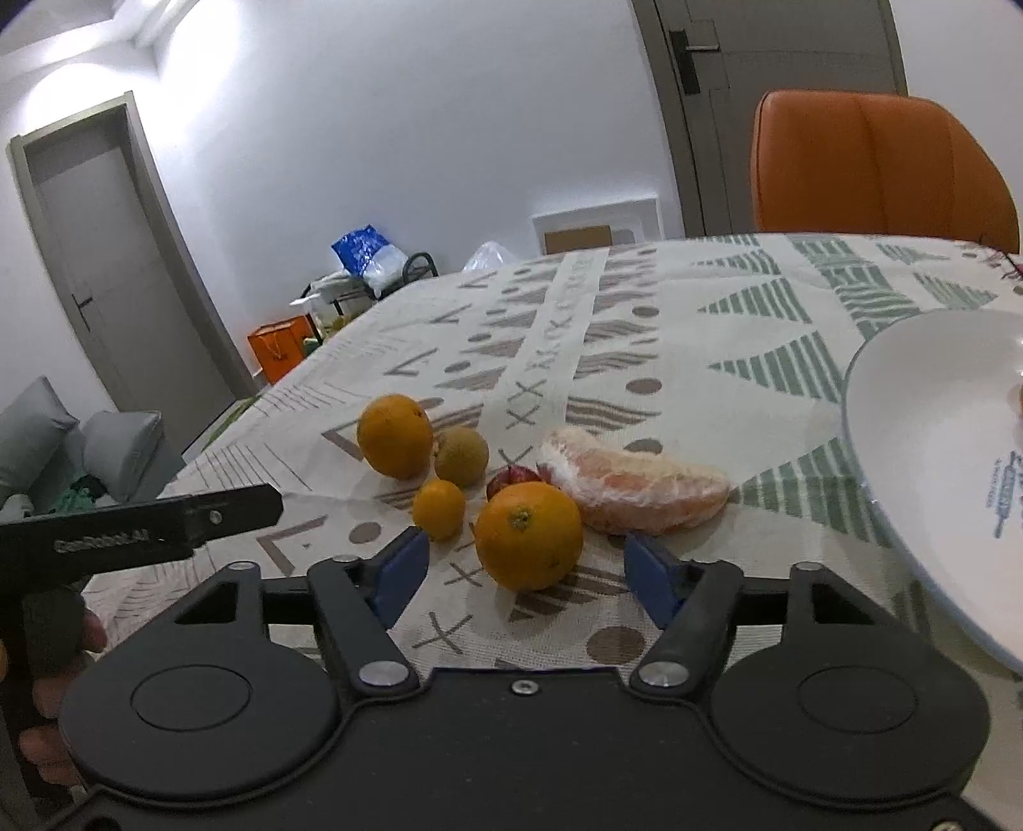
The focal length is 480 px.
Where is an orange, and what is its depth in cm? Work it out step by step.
Pixel: (527, 532)
Endpoints: (475, 545), (582, 528)
Size in pixels = √((582 − 475)² + (545 − 528)²) = 108 px
Physical size ≈ 3.6 cm
Distance = focal length × physical size / size in pixels = 480 × 3.6 / 108 = 16.0 cm
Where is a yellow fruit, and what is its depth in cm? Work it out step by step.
Pixel: (438, 506)
Endpoints: (432, 539), (444, 481)
Size in pixels = √((444 − 432)² + (539 − 481)²) = 59 px
Physical size ≈ 2.5 cm
Distance = focal length × physical size / size in pixels = 480 × 2.5 / 59 = 20.3 cm
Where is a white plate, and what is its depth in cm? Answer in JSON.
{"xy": [932, 419], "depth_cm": 15.0}
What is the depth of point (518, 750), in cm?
4.4
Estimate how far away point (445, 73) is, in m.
1.335
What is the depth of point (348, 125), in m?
1.546
